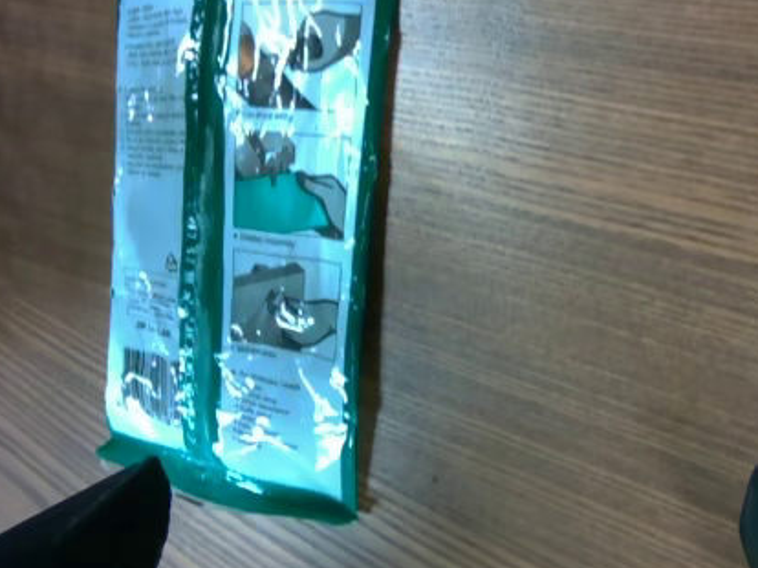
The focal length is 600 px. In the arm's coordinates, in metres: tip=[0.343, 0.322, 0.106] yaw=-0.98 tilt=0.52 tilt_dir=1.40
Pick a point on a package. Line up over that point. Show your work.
Package: pixel (255, 22)
Going straight down, the gripper lands at: (589, 355)
Offset right in the image ≈ -0.124 m
Offset up in the image ≈ 0.120 m
Image right, in the arm's axes = (cos(yaw), sin(yaw)) = (cos(-0.98), sin(-0.98)) = (0.557, -0.830)
Image up, in the arm's axes = (-sin(yaw), cos(yaw)) = (0.830, 0.557)
Move = offset right × image right + offset up × image up = -0.124 × (0.557, -0.830) + 0.120 × (0.830, 0.557) = (0.031, 0.170) m
Goal = tip + move = (0.343, 0.322) + (0.031, 0.170) = (0.374, 0.492) m
Length of the move = √(0.031² + 0.170²) = 0.173 m
Already lined up (within 0.02 m)? 0.173 ≥ 0.02, so no
